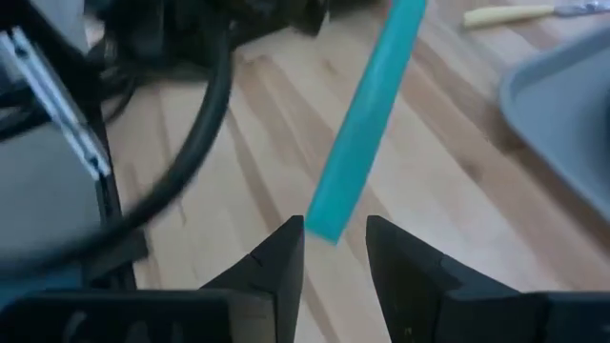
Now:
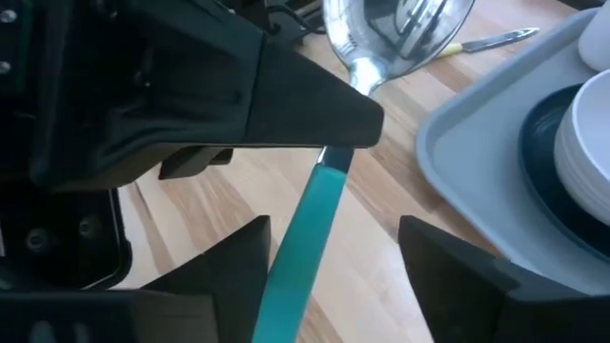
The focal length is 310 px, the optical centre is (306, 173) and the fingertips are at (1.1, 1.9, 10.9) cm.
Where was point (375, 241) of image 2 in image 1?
[450, 174]
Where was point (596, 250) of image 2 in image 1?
out of view
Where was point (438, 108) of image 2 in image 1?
[521, 63]
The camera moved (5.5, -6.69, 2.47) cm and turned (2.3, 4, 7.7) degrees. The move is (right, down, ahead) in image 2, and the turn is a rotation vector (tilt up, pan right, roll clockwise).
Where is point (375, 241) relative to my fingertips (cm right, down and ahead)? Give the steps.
In image 1: (450, 174)
Lens distortion: small
Without the rotation = (450, 174) rotated by (-2.3, -4, -7.7) degrees = (424, 169)
Shift in y = 169 - 241 = -72 px
Pixels from centre = 169 - 173 = -4 px
Depth = (focal length · move down - pixels from centre · move ahead) / shift = (310 · (-6.69) - (-4) · 2.47) / (-72) = (-2073.9 - (-9.88)) / (-72) = -2064.02 / (-72) = 28.7 cm
Right of the camera = (x - centre x) · depth / focal length = (375 - 306) · 28.7 / 310 = 6.4 cm
Down from the camera = (y - centre y) · depth / focal length = (241 - 173) · 28.7 / 310 = 6.3 cm
From the fingertips = (right, down, depth) - fingertips = (6.4, 6.3, 28.7) - (1.1, 1.9, 10.9) = (5.3, 4.4, 17.8) cm
Between the fingers? no
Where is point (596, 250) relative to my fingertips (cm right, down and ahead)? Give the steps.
In image 1: out of view, so can't triangulate
Depth ≈ 23.1 cm
Right of the camera ≈ 21.9 cm
Down from the camera ≈ 5.8 cm
From the fingertips = (right, down, depth) - fingertips = (21.9, 5.8, 23.1) - (1.1, 1.9, 10.9) = (20.8, 3.9, 12.2) cm
Between the fingers? no
